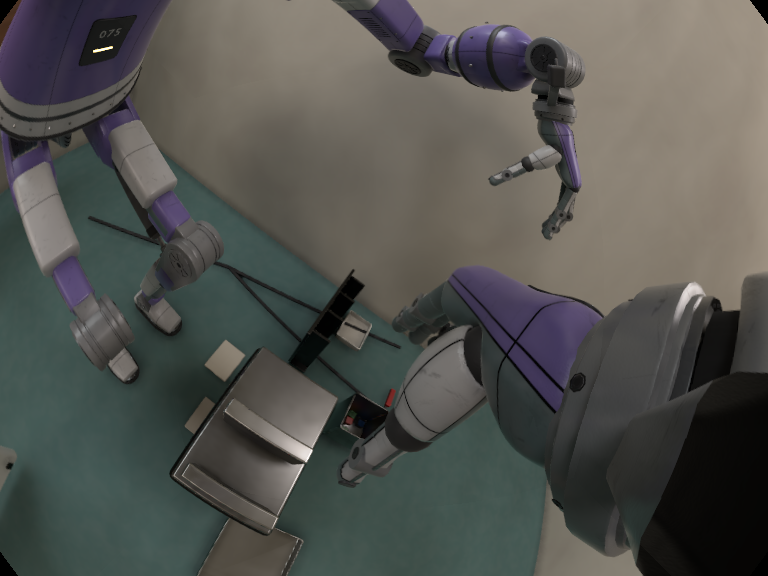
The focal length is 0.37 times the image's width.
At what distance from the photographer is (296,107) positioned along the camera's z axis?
0.72 metres

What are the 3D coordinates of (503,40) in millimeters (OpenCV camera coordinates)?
(162, -336, 251)

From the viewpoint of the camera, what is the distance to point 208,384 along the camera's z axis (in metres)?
0.65

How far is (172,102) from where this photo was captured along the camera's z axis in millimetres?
795

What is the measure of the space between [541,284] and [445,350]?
0.89m

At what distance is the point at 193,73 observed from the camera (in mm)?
696

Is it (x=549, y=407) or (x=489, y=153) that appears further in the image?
(x=489, y=153)

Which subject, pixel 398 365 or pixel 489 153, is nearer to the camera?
pixel 489 153

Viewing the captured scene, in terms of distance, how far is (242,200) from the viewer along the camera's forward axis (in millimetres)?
1010

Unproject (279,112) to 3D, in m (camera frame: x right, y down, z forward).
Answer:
(-0.339, -0.569, 0.743)

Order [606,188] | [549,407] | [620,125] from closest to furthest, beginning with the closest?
[549,407]
[620,125]
[606,188]

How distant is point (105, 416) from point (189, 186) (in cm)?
97.2

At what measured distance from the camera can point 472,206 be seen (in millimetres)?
757

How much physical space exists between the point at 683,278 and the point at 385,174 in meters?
1.11

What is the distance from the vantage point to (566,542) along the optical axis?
2.289ft

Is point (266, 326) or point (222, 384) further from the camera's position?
point (266, 326)

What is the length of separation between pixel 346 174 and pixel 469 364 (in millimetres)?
839

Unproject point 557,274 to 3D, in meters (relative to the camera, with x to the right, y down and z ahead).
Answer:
(0.556, -0.043, 0.781)

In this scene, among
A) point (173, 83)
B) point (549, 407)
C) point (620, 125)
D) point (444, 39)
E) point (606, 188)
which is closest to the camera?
point (549, 407)

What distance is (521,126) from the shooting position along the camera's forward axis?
576 mm

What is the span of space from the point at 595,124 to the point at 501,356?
79.6cm

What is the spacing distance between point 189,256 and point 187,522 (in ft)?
2.15

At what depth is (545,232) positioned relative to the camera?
0.37m
